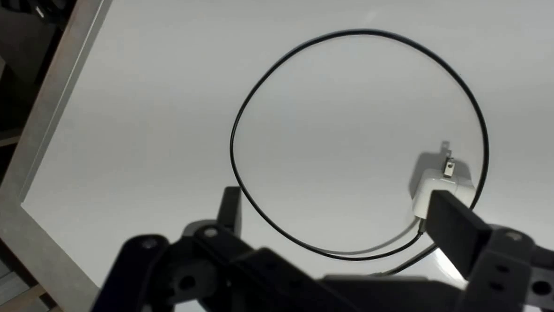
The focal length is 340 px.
Prompt: Depth ordering question: the point at (431,306) in front of the point at (439,278) relative to the camera? Answer yes or no.
Response: yes

Prompt: does the point at (328,159) sit further than 18 centimetres away from the lens
Answer yes or no.
Response: yes

Prompt: Which is closer: the point at (69,186), the point at (175,139)?
Response: the point at (175,139)

Prompt: What distance is there between the point at (69,186) and the point at (239,85)? [cm]
Response: around 36.7 centimetres

Prompt: How far apart, point to point, are the point at (431,306) and the point at (175,139)? [cm]
Response: around 41.2 centimetres

